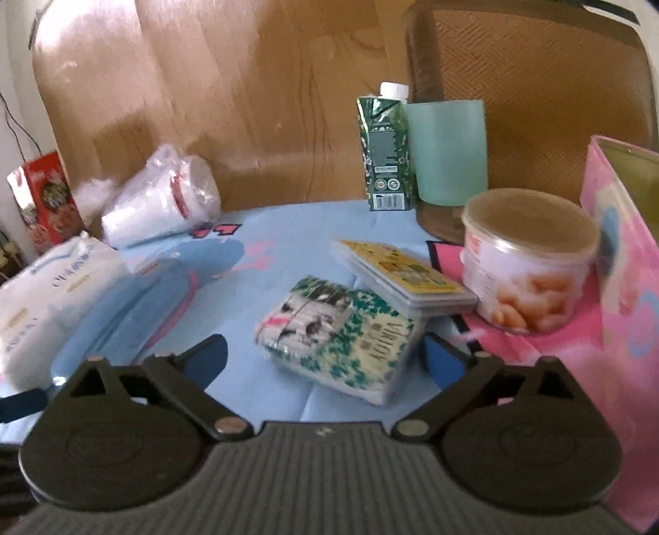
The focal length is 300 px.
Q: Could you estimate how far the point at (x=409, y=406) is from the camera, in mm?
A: Maybe 125 mm.
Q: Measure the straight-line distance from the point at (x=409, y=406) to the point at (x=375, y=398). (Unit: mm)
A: Roughly 19 mm in a straight line.
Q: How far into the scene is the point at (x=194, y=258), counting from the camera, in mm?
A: About 289 mm.
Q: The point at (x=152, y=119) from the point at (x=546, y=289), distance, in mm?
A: Roughly 528 mm in a straight line.
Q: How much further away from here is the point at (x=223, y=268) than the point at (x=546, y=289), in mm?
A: 138 mm behind.
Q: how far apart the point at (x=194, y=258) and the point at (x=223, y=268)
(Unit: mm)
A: About 50 mm.
